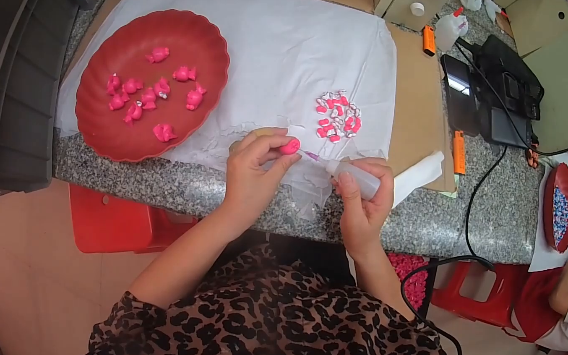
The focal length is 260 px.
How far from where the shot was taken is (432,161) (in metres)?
0.364

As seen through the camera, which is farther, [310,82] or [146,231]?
[146,231]

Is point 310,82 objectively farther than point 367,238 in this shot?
Yes

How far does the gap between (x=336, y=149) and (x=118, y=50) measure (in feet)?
1.303

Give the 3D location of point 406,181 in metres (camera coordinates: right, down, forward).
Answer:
(0.189, 0.004, 0.364)

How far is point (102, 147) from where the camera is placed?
309mm

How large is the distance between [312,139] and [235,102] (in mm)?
121

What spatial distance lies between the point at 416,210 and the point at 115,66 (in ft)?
1.824

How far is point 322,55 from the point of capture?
370 mm

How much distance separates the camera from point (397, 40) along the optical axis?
39.3 centimetres

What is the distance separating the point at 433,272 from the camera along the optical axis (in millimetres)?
1040

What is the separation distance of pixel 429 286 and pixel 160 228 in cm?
118.0

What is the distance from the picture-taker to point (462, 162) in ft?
1.238

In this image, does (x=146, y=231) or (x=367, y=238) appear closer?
(x=367, y=238)

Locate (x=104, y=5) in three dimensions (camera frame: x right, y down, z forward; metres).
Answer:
(-0.388, -0.392, 0.369)

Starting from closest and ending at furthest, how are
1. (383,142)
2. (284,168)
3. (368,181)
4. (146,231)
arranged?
1. (368,181)
2. (284,168)
3. (383,142)
4. (146,231)

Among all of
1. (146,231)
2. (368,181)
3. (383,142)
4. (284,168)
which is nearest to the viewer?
(368,181)

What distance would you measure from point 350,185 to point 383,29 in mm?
322

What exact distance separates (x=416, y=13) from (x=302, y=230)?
42.6 centimetres

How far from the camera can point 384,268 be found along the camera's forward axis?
0.311 metres

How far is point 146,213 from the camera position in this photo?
580 mm

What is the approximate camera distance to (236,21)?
36.5 cm

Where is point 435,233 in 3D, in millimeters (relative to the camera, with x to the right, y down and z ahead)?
(255, 90, 370)
